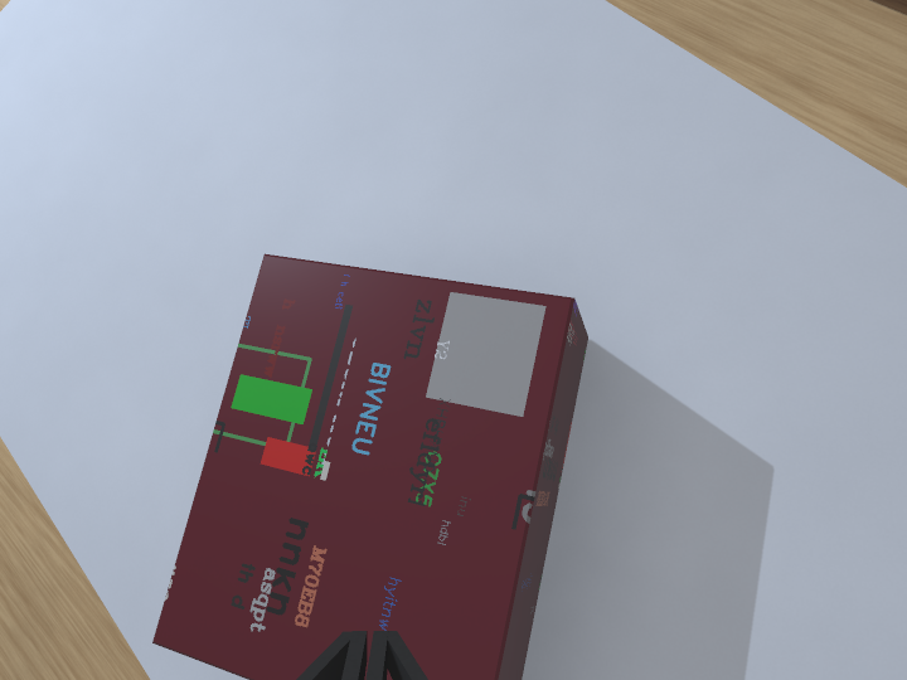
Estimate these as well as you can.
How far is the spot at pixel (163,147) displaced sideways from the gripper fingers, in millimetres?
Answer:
left 105 millimetres
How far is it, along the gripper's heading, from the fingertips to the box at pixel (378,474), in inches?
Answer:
2.7 inches
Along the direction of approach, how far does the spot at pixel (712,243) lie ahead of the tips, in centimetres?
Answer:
11.4 centimetres
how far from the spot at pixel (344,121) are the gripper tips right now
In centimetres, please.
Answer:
20.6 centimetres
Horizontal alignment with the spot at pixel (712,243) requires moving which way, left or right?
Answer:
right
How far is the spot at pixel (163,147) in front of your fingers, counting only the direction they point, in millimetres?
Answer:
200 millimetres
